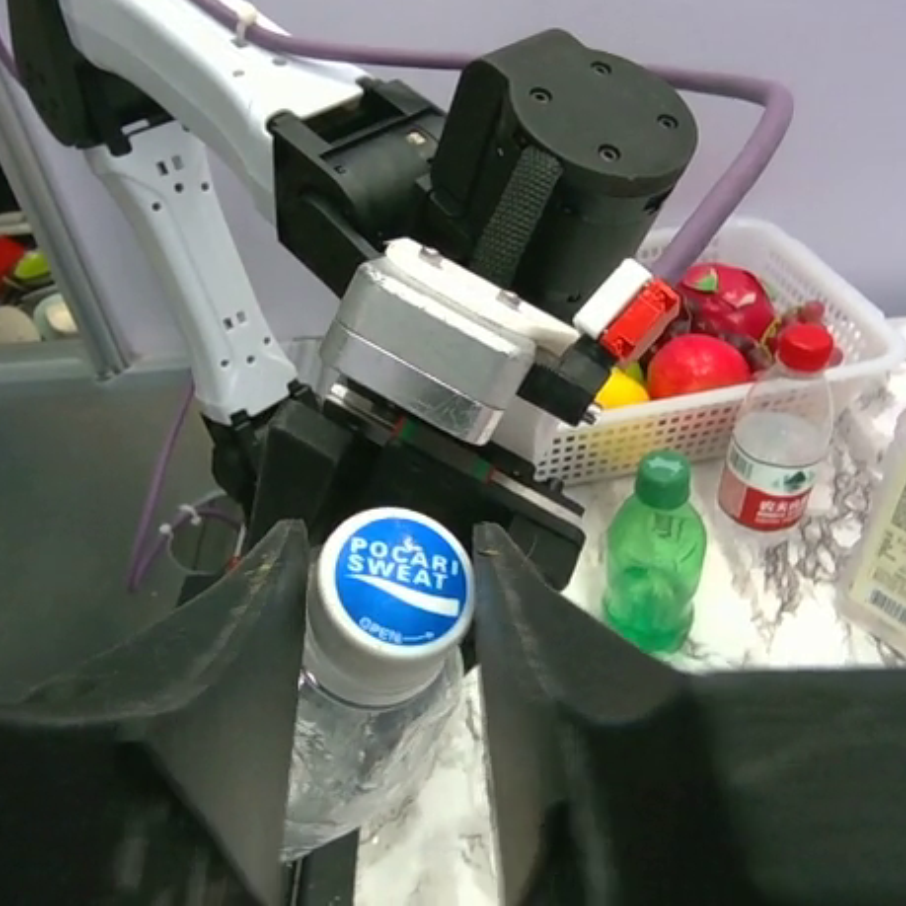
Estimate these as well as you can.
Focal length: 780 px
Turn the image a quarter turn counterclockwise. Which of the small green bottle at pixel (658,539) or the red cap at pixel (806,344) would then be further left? The red cap.
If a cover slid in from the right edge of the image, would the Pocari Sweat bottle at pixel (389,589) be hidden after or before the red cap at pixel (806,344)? After.
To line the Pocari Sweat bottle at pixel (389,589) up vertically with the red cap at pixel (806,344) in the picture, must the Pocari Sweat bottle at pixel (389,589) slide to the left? No.
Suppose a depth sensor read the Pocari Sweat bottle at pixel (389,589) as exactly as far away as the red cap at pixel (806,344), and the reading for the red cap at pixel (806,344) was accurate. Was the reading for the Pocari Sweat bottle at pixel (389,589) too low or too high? Too high.
